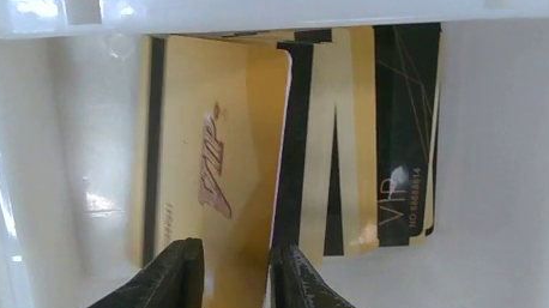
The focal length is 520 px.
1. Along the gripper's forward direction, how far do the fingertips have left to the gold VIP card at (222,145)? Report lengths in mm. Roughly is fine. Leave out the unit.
20
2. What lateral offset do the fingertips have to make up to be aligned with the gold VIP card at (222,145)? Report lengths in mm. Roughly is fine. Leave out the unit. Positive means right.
-3
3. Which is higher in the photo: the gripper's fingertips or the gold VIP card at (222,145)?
the gold VIP card at (222,145)
